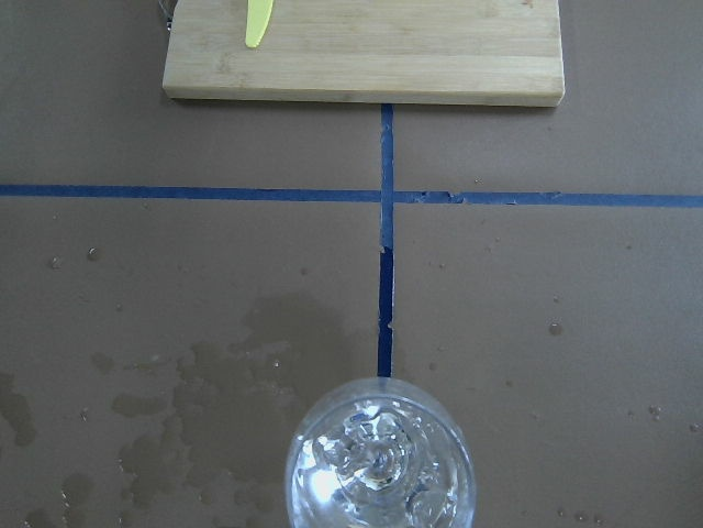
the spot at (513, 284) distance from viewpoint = 38.4 centimeters
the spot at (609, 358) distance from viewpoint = 36.8 centimeters
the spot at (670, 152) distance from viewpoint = 40.8 centimeters
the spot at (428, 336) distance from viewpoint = 37.6 centimeters
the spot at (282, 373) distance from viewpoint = 37.3 centimeters
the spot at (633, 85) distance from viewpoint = 42.5 centimeters
